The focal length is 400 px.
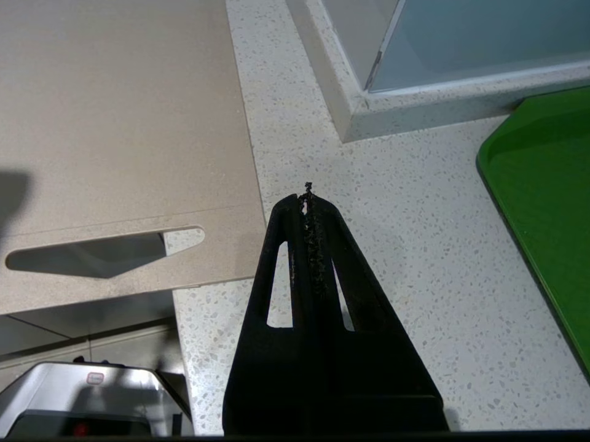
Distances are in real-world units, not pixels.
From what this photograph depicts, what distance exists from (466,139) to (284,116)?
0.544 feet

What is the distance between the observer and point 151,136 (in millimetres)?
327

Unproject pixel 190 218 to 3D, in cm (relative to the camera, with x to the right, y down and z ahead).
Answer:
(-8.3, -0.2, 30.2)

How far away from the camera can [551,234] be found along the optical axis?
336 millimetres

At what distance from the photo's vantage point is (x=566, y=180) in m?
0.36

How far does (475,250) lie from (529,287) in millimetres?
47

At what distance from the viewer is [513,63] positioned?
1.153ft

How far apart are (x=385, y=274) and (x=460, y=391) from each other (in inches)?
3.68

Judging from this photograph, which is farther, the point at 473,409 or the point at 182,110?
the point at 182,110

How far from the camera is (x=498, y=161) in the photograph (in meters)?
0.36

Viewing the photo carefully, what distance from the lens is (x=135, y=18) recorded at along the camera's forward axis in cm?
37.1

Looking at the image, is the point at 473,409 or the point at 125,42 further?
the point at 125,42

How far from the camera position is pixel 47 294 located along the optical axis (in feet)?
0.89

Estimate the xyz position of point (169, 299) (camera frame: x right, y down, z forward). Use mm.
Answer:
(-99, 62, 300)

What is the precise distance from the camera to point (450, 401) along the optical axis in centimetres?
27.2

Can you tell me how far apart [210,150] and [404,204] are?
16.7 cm

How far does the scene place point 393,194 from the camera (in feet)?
1.08

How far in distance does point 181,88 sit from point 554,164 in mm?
345

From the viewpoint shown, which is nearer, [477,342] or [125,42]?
[477,342]

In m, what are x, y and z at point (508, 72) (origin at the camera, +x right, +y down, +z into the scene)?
(0.189, -0.133, 0.362)

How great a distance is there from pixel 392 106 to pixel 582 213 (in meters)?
0.19
